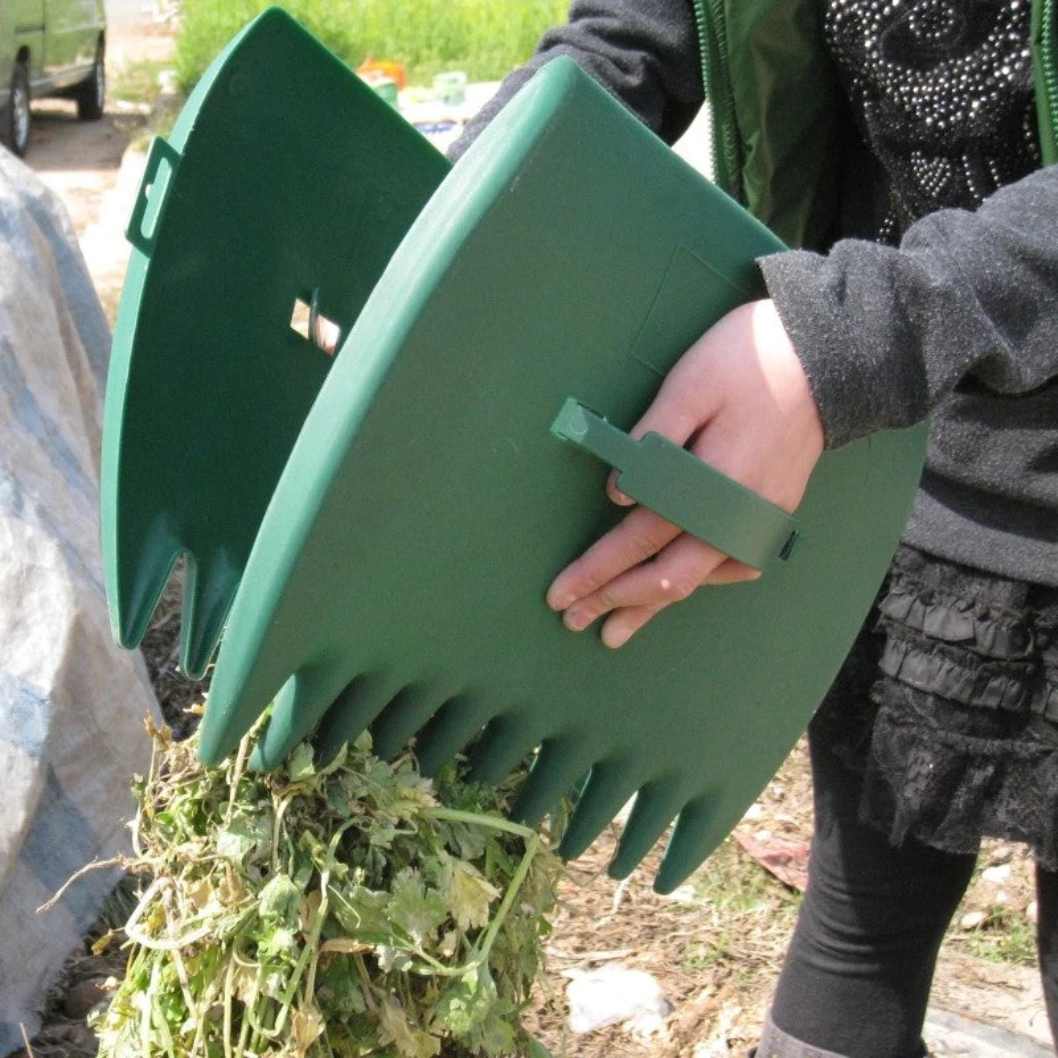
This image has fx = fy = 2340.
Operator: Identify whichever of the surface at (353, 146) and the plastic handle @ (684, 488) lies farther from the camera.
Robot: The surface at (353, 146) is the more distant one.
Operator: What's the distance between the plastic handle @ (684, 488) and the rake tine @ (694, 839)? Roughly is fine.
Robot: It's about 9 inches.
Operator: what is distance of the rake tine @ (694, 839) to the camera
Roughly is fine.
Robot: About 45 inches from the camera.
Operator: the camera and the surface at (566, 771) less than 100 inches apart? Answer yes or no.
Robot: Yes
Operator: Please determine how far apart the surface at (353, 146) and the surface at (164, 255) are. Roughly is fine.
Robot: Estimated: 5 inches.
Operator: Report the depth value at the surface at (164, 255). Roughly is fine.
Robot: Depth: 45 inches.
